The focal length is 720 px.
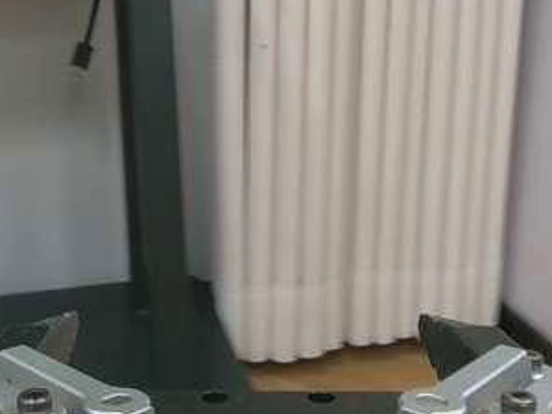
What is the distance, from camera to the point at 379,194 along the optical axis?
35.46 inches

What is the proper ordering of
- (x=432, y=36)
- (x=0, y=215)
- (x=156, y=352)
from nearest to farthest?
(x=156, y=352)
(x=432, y=36)
(x=0, y=215)

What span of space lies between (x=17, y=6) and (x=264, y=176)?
0.368m

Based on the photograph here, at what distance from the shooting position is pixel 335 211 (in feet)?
2.924

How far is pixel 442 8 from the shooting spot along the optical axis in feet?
2.753

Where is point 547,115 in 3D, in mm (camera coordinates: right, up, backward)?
(326, 112, -897)

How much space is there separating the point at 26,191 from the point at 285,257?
0.351 metres

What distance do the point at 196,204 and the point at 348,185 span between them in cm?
19.6

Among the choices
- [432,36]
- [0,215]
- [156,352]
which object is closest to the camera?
[156,352]

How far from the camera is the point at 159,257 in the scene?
0.697 m

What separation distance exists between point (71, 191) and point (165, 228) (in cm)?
30.5

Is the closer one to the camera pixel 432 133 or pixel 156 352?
pixel 156 352

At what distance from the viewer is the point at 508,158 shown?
932 millimetres

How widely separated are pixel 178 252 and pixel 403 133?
0.333m

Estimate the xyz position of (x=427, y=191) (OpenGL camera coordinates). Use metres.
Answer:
(0.185, 0.020, -0.913)

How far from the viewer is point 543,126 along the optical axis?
90.3 centimetres

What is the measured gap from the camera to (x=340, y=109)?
852 mm

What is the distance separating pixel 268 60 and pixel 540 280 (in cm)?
45.1

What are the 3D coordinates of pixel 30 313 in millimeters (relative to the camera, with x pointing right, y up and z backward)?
(-306, -132, -884)

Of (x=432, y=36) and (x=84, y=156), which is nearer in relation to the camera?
(x=432, y=36)

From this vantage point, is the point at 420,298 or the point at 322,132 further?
the point at 420,298

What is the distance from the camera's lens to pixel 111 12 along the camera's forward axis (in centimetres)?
87.9

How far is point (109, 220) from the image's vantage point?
974 millimetres
